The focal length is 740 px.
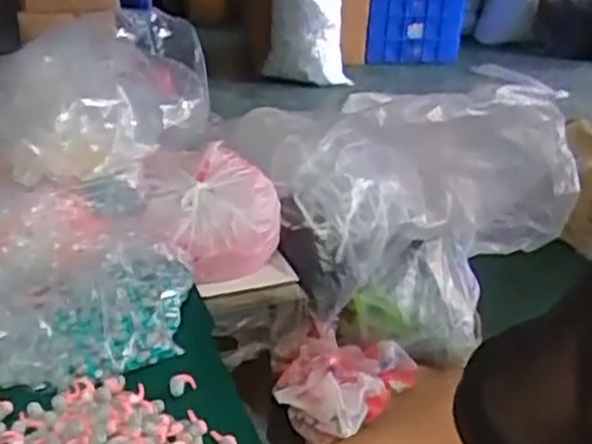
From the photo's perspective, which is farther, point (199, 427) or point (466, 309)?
point (466, 309)

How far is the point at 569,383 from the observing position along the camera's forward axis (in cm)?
32.3

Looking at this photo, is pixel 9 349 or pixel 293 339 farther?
pixel 293 339

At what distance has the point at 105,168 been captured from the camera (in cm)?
96.7

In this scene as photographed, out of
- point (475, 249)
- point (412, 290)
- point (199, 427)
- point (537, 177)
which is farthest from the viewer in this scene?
point (475, 249)

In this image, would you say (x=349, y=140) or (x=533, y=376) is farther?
(x=349, y=140)

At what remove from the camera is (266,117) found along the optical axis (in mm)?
1322

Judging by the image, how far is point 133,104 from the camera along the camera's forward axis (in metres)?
1.065

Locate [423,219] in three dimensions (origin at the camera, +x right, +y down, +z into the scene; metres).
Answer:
(0.197, -0.004, 1.153)

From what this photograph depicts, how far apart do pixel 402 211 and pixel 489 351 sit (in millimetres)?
765

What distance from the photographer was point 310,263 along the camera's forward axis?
1.069 meters

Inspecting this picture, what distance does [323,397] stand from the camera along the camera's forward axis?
3.453 ft

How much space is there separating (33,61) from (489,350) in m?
0.843

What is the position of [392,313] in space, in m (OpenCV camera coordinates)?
(0.153, 0.144, 1.181)

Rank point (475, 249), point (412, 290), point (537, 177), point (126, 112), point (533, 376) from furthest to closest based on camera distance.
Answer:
point (475, 249) → point (537, 177) → point (412, 290) → point (126, 112) → point (533, 376)

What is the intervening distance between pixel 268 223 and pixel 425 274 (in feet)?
1.048

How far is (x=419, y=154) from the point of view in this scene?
52.93 inches

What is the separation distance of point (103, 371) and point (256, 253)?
0.355 m

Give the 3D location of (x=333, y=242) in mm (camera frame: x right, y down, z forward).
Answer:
(54, 30, 1081)

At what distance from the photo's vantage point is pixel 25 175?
37.82 inches

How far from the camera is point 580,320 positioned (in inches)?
12.75

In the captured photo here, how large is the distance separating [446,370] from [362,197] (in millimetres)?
358

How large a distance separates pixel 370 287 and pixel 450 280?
164 millimetres
